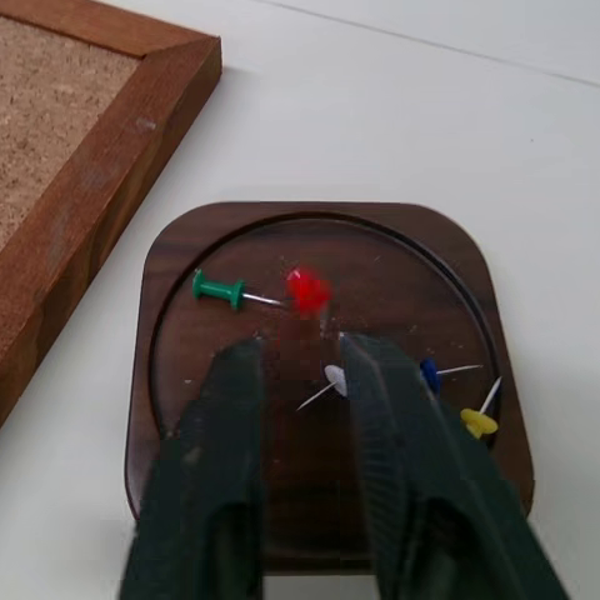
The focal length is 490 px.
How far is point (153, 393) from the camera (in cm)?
11.2
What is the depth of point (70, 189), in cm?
13.0
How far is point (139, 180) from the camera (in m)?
0.138
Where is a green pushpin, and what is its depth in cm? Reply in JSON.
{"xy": [230, 293], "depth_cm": 12.1}
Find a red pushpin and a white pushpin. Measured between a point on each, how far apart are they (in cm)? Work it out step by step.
Red pushpin: pixel (311, 294), depth ≈ 12.1 cm
White pushpin: pixel (333, 371), depth ≈ 11.5 cm
Gap across the image ≈ 1.9 cm
Depth gap = 12.1 - 11.5 = 0.6 cm
Straight-line distance = sqrt(gap across the image^2 + depth gap^2) = sqrt(1.9^2 + 0.6^2) = 2.0 cm
